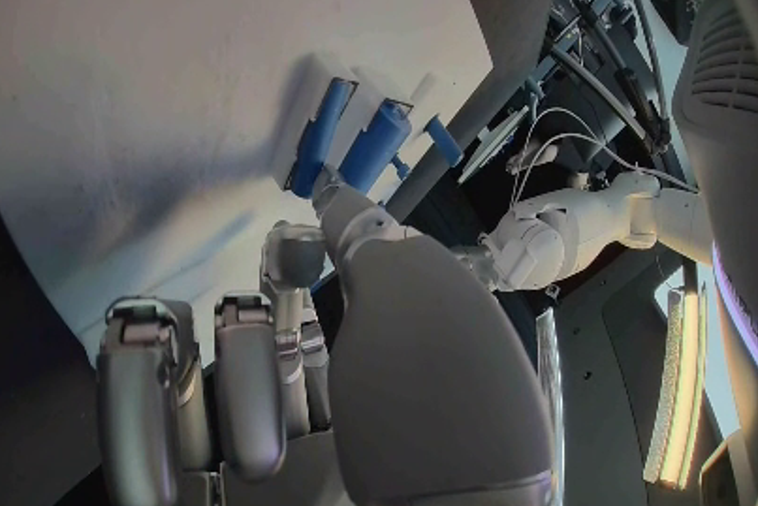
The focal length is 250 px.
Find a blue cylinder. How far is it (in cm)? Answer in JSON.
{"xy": [392, 126], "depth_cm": 12.1}
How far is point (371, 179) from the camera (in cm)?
14.6
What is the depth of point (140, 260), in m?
0.09
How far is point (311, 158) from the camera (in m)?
0.11
